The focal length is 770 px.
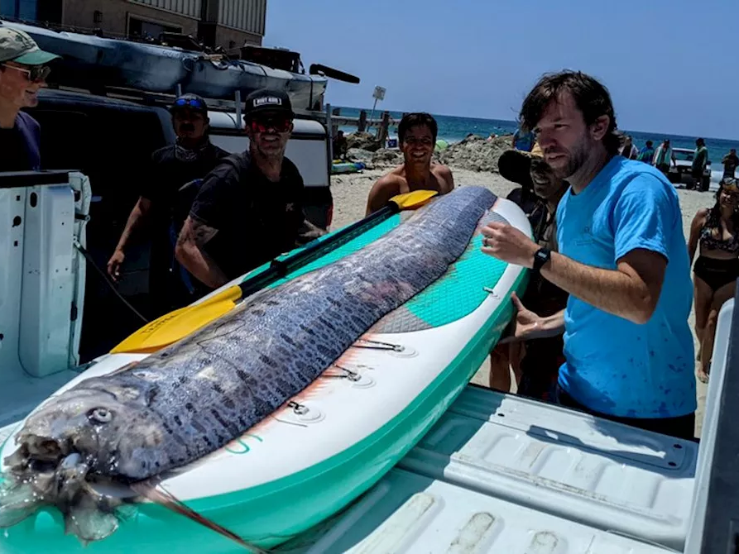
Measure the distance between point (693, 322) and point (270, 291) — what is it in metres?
7.09

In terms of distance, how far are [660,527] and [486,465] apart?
545 mm

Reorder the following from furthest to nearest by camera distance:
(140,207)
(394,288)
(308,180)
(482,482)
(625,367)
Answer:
(308,180) > (140,207) > (394,288) > (625,367) > (482,482)

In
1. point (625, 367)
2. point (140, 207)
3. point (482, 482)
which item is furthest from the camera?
point (140, 207)

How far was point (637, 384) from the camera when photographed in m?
2.79

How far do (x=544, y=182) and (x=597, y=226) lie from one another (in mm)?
1954

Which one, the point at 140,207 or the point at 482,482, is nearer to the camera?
the point at 482,482

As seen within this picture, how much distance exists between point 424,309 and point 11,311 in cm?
173

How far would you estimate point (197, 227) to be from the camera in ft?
12.2

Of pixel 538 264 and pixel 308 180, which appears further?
pixel 308 180

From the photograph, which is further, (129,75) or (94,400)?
(129,75)

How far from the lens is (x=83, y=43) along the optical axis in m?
6.99

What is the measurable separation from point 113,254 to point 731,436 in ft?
13.8

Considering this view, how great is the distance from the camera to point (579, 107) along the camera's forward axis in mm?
2630

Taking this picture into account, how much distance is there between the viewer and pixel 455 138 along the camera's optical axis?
73.1 meters

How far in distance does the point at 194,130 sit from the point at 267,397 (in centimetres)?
315

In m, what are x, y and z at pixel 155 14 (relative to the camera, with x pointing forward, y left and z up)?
(18.43, 5.16, 6.35)

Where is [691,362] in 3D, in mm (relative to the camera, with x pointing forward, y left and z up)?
(2854, -1169, -312)

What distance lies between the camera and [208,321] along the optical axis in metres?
2.94

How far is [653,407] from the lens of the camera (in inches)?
111

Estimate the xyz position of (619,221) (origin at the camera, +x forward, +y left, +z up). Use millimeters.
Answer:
(2543, -812, 182)

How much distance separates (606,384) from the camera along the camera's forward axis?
2856 mm

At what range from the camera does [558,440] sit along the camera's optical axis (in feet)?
8.75
